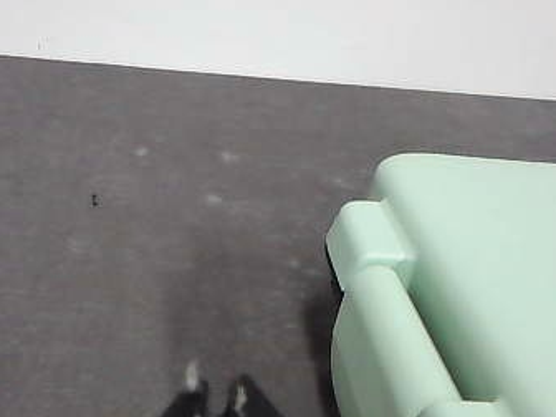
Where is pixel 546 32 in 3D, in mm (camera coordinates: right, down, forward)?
(256, -169, 749)

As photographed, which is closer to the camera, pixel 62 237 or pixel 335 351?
pixel 335 351

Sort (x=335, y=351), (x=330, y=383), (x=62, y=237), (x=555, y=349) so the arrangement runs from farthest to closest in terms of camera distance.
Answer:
1. (x=62, y=237)
2. (x=330, y=383)
3. (x=335, y=351)
4. (x=555, y=349)

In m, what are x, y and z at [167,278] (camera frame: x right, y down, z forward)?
(-0.058, 0.037, 0.394)

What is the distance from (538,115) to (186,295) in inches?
18.62

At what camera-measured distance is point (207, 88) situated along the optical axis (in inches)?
26.45

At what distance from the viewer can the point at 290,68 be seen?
72.6 cm

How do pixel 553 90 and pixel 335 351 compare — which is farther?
pixel 553 90

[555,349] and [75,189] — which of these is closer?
[555,349]

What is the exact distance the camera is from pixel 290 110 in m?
0.653

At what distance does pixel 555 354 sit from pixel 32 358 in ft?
0.693

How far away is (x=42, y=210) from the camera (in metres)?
0.437

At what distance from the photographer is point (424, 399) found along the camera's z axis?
0.229m

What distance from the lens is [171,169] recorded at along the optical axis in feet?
1.685

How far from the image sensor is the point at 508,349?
237mm

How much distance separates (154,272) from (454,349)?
0.191 metres

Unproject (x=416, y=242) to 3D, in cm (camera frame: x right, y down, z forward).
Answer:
(5.4, 1.3, 29.8)

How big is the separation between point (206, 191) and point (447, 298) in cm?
25.3

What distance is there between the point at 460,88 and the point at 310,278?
1.365 feet

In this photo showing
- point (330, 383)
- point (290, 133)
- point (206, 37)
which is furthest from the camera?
point (206, 37)

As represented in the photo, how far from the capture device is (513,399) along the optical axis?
0.221m

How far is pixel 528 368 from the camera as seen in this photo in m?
0.228

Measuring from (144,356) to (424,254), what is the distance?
0.439ft
